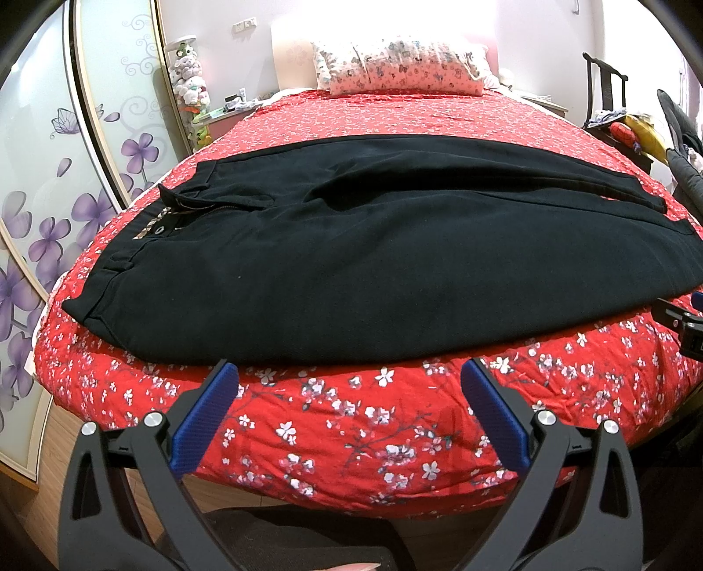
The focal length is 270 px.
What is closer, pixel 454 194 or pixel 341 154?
pixel 454 194

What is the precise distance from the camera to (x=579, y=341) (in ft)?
0.40

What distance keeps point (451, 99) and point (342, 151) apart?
802 mm

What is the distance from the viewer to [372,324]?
144 millimetres

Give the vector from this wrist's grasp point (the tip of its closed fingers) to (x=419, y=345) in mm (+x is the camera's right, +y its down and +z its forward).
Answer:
(36, -4, 5)

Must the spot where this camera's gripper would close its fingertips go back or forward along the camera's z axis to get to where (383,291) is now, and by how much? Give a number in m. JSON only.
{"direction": "forward", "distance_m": 0.025}

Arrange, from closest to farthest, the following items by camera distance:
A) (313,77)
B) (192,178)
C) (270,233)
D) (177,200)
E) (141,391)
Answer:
(141,391) → (270,233) → (177,200) → (192,178) → (313,77)

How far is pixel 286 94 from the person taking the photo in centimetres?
124.1

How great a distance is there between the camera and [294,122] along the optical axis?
0.67 metres

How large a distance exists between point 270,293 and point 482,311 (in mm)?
128

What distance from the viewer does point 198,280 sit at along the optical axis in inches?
7.09

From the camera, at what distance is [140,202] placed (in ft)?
1.28

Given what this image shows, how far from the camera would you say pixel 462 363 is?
13.2 cm

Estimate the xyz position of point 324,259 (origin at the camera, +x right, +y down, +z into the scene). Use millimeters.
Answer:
(-18, -18, 178)

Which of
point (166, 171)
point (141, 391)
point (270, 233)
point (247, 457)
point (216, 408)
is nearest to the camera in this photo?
point (216, 408)

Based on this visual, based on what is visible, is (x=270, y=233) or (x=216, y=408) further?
(x=270, y=233)

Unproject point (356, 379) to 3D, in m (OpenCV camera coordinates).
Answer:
(0.003, 0.048, 0.133)

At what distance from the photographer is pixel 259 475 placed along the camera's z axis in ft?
0.35

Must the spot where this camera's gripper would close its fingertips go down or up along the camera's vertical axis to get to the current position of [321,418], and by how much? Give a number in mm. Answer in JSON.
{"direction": "down", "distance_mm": 30}

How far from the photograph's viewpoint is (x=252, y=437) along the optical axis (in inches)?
4.65

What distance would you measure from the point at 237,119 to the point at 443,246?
1711 mm

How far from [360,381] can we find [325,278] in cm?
6.6

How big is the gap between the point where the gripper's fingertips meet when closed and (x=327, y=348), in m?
0.02

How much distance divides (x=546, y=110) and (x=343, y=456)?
4.923 feet

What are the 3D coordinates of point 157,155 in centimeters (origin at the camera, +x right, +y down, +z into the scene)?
(-138.2, -93.2, 139.0)

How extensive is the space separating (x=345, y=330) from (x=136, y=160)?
6.374 feet

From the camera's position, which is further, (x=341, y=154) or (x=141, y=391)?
(x=341, y=154)
